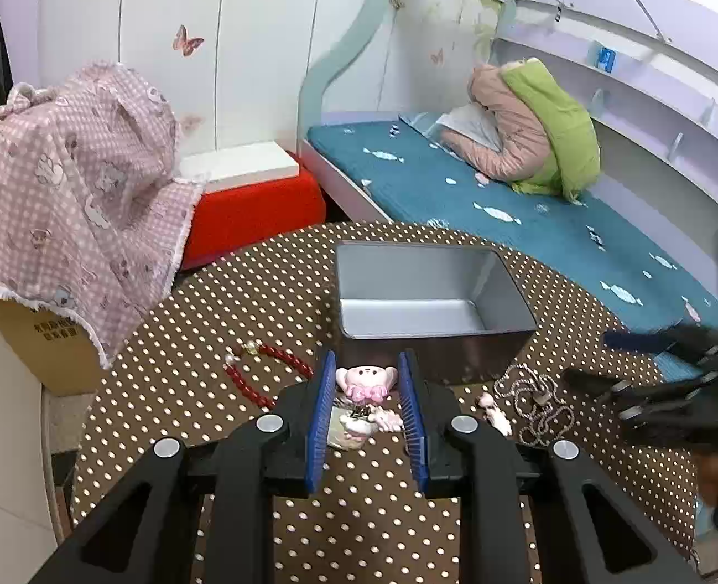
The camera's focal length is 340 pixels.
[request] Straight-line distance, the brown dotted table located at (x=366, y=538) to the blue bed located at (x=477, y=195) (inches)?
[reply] Roughly 45.8 in
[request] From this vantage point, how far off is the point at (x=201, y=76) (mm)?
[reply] Roughly 1022 mm
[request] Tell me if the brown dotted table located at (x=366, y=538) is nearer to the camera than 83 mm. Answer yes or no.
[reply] No
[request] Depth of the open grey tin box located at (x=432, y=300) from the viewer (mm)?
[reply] Roughly 320 mm
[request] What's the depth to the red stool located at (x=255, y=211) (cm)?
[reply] Roughly 119.0 cm
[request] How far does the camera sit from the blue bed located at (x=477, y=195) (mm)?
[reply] Roughly 1133 mm
